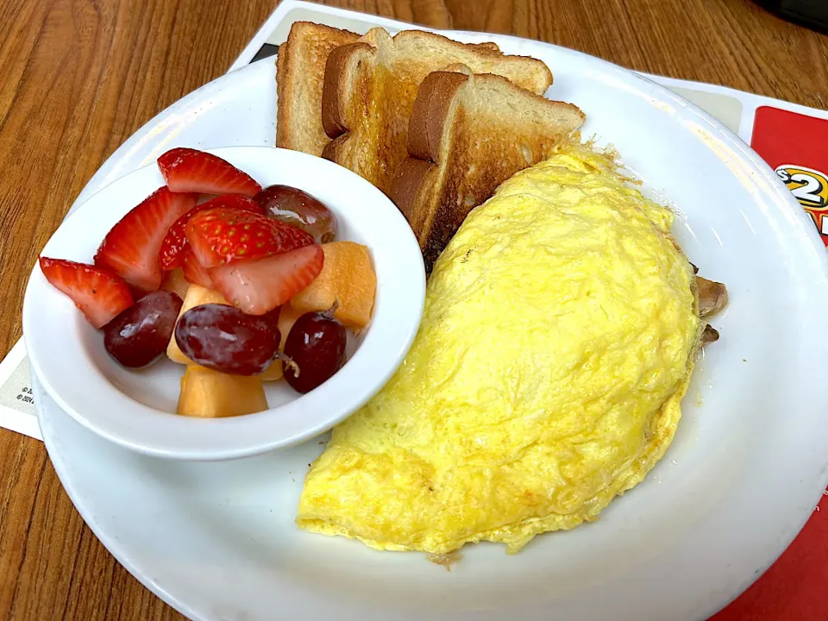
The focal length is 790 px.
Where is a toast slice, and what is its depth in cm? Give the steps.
Pixel: (392, 92)
Endpoints: (323, 127), (541, 61)
Size in the image = √((541 − 323)² + (127 − 61)²) = 228 px
Actual size ≈ 10.1 cm
Depth = focal length × actual size / size in the image = 790 × 10.1 / 228 = 35.0 cm
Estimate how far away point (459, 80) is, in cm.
31.5
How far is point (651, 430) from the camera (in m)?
0.273
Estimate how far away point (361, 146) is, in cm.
34.3
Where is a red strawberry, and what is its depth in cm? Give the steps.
Pixel: (240, 236)
Endpoints: (187, 236), (312, 237)
Size in the image = √((312 − 187)² + (237 − 236)²) = 125 px
Actual size ≈ 3.8 cm
Depth = focal length × actual size / size in the image = 790 × 3.8 / 125 = 24.0 cm
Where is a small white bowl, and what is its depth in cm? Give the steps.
Pixel: (158, 385)
Endpoints: (37, 374), (420, 267)
Size in the image = √((420 − 37)² + (374 − 267)²) = 398 px
Actual size ≈ 12.6 cm
Depth = focal length × actual size / size in the image = 790 × 12.6 / 398 = 25.0 cm
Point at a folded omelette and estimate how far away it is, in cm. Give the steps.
Pixel: (523, 373)
Endpoints: (379, 548), (658, 207)
Size in the image = √((658 − 379)² + (548 − 207)²) = 441 px
Actual size ≈ 14.8 cm
Depth = focal length × actual size / size in the image = 790 × 14.8 / 441 = 26.5 cm
